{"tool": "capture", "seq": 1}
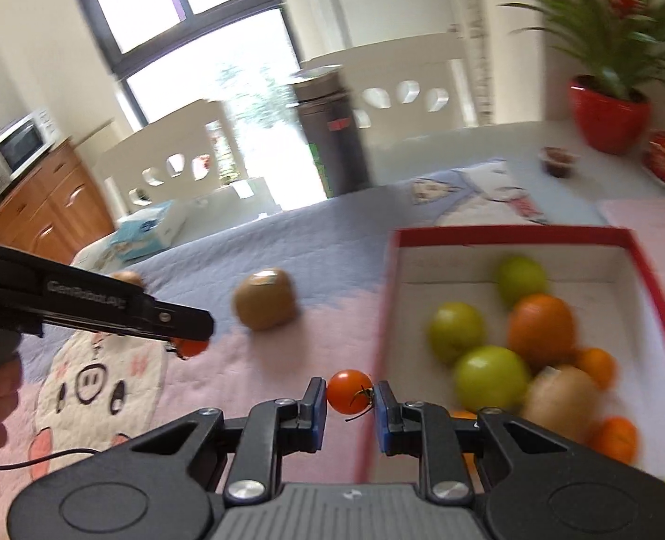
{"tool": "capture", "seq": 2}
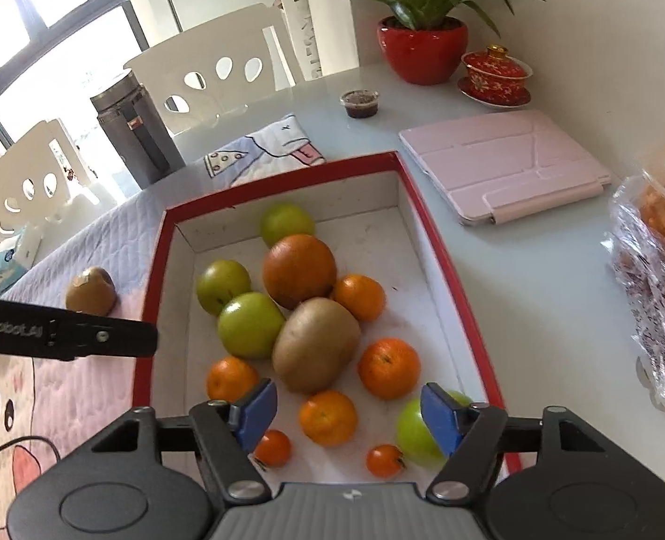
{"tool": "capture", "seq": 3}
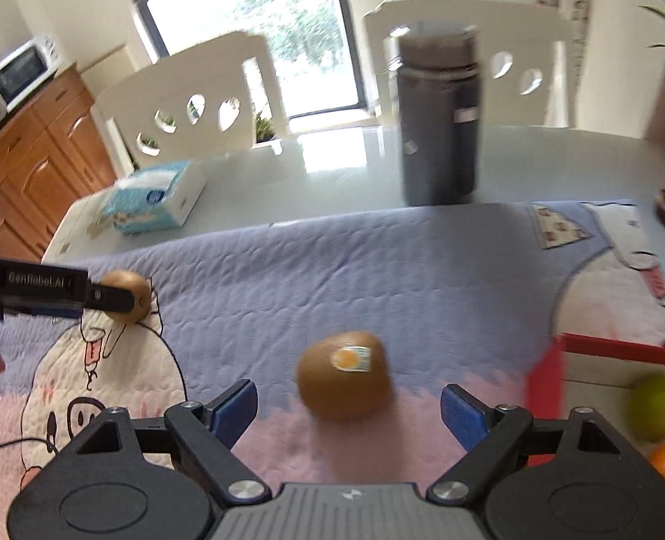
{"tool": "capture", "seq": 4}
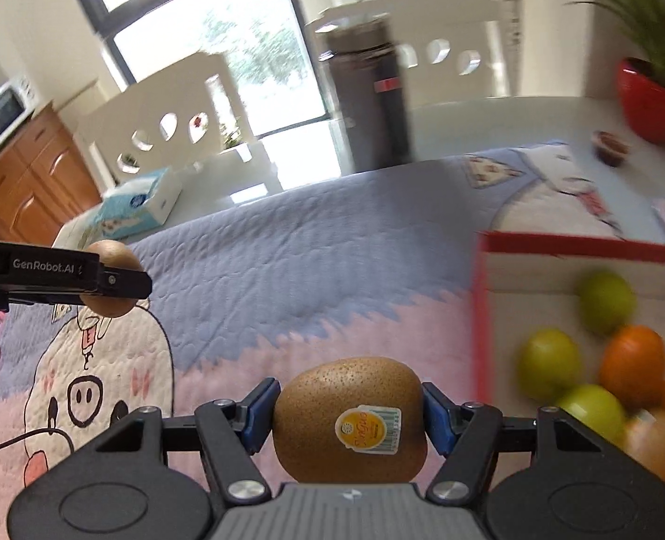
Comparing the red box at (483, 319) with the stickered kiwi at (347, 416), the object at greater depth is the red box.
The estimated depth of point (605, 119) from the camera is forty-one centimetres.
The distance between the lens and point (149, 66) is one hundred forty-seven centimetres.
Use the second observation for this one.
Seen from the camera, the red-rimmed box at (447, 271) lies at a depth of twenty-one centimetres.
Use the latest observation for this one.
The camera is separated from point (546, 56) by fifty-one centimetres.
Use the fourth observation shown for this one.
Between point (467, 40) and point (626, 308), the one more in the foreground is point (626, 308).
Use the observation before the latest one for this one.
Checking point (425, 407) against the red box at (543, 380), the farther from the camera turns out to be point (425, 407).
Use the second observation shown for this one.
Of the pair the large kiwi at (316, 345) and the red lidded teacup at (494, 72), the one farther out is the red lidded teacup.
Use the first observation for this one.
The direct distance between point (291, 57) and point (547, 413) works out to one hundred ninety centimetres.
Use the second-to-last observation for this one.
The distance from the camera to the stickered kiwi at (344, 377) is twenty-one centimetres.
